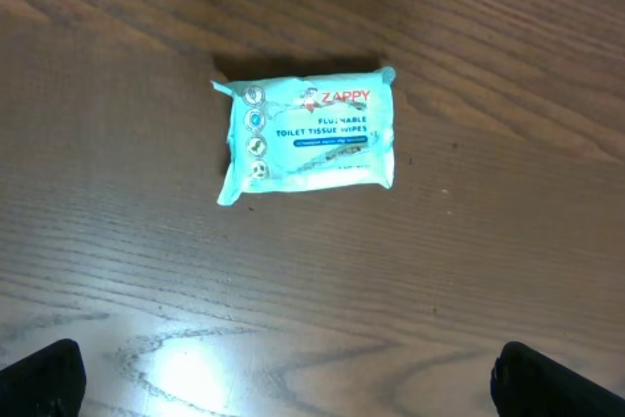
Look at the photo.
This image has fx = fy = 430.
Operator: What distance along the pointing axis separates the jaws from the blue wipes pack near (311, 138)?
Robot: 7.8 in
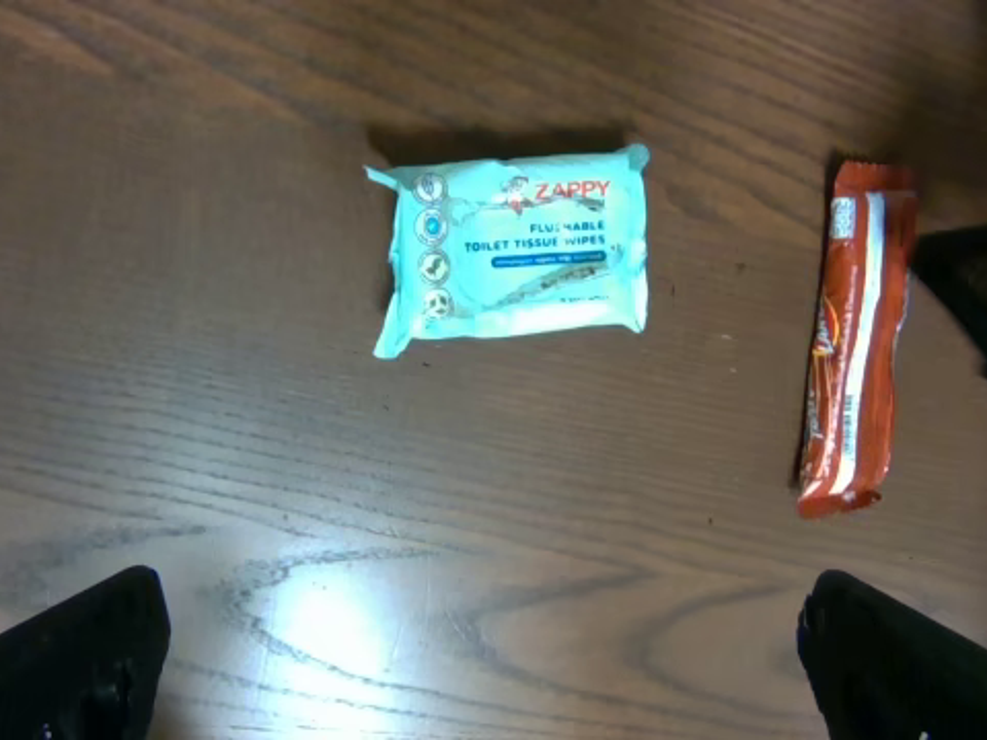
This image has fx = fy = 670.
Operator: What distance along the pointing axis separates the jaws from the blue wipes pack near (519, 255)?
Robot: 7.8 in
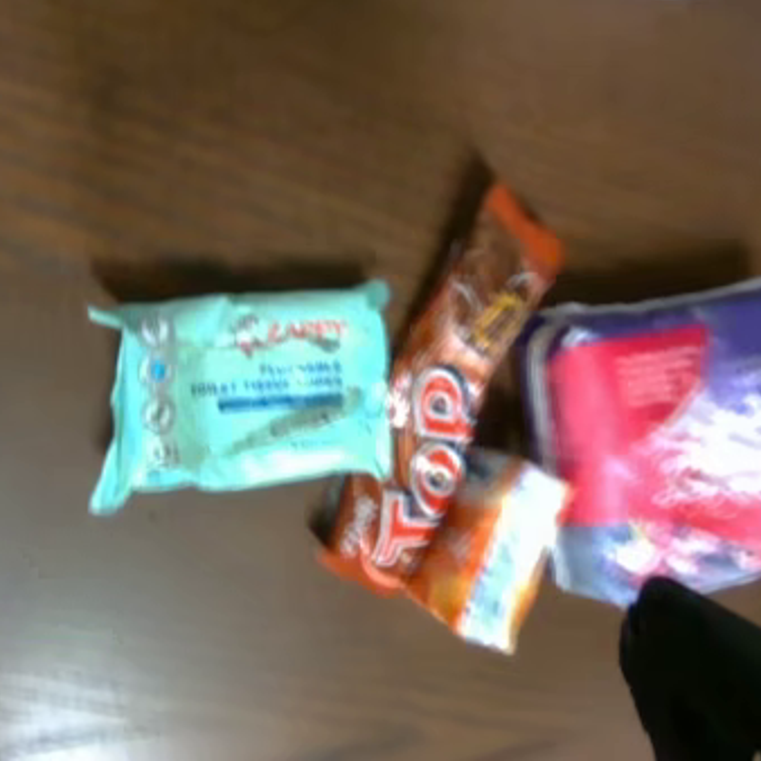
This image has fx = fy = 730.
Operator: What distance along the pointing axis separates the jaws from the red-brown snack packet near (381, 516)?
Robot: 6.8 in
